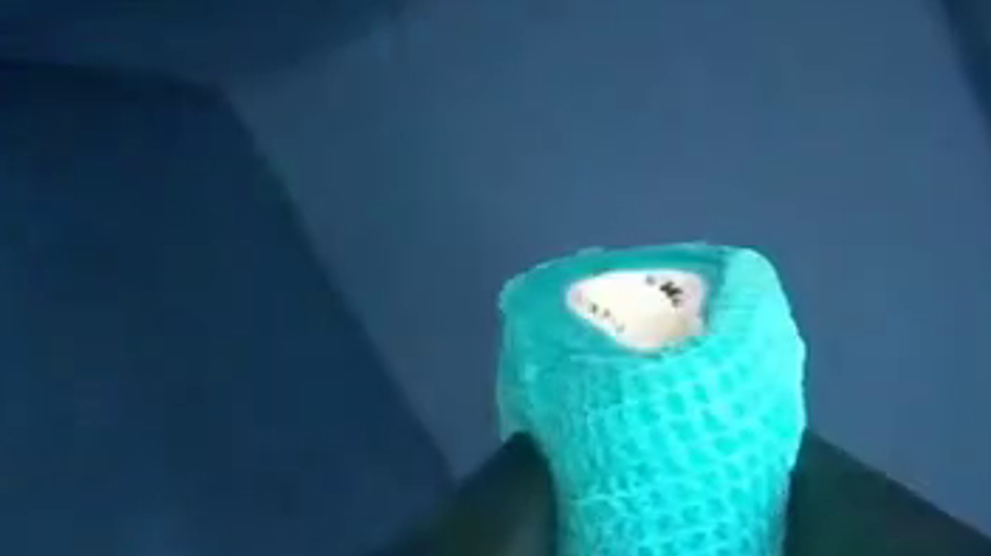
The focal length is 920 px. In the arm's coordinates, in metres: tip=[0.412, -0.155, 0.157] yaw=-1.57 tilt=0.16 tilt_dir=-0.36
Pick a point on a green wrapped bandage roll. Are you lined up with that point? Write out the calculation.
Green wrapped bandage roll: at (656, 532)
Where the gripper would land: (661, 463)
Gap right in the picture ≈ -0.004 m
Gap up in the picture ≈ 0.001 m
Picture right, in the arm's axes = (cos(yaw), sin(yaw)) = (cos(-1.57), sin(-1.57)) = (0.001, -1.000)
Picture up, in the arm's axes = (-sin(yaw), cos(yaw)) = (1.000, 0.001)
Move = gap right × picture right + gap up × picture up = -0.004 × (0.001, -1.000) + 0.001 × (1.000, 0.001) = (0.001, 0.004) m
New position = tip + move = (0.412, -0.155) + (0.001, 0.004) = (0.413, -0.151) m
Distance to move = √(0.001² + 0.004²) = 0.004 m
Lined up (within 0.02 m)? 0.004 < 0.02, so yes
